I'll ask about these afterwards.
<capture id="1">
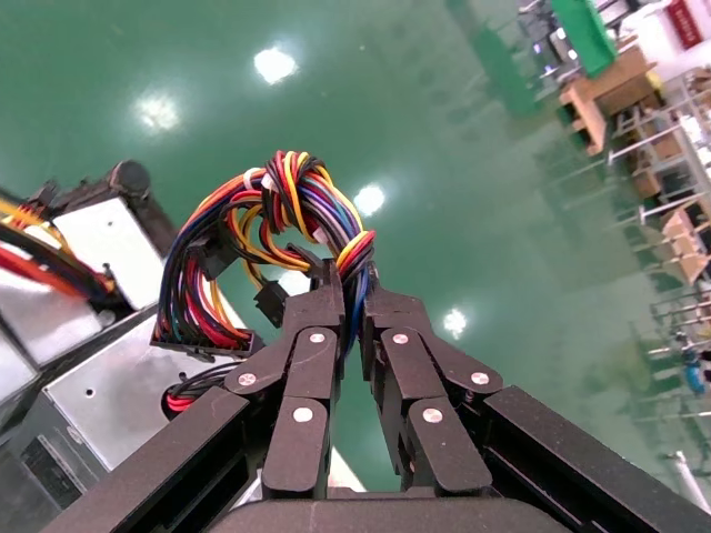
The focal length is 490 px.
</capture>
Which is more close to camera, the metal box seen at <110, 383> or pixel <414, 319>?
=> pixel <414, 319>
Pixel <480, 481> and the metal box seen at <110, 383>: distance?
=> 186 mm
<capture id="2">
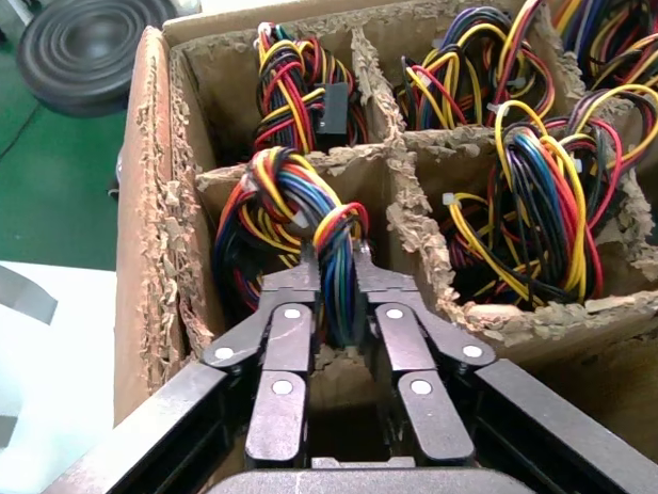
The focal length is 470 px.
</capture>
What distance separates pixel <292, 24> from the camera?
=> 225 mm
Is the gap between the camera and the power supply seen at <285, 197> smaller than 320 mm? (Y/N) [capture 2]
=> Y
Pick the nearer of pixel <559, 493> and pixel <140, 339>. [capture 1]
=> pixel <559, 493>
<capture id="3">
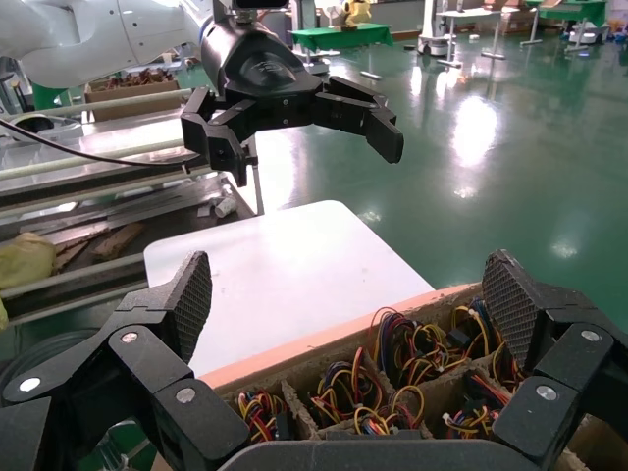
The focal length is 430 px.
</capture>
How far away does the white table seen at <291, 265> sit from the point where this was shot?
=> 1017 mm
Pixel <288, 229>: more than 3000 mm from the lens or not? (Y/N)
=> N
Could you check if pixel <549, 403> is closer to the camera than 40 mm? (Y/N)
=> N
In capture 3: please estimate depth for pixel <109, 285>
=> 1550 mm
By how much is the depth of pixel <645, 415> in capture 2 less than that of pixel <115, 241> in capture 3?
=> 1445 mm
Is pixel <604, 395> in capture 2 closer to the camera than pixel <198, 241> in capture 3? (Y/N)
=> Y
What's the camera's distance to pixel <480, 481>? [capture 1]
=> 75 mm
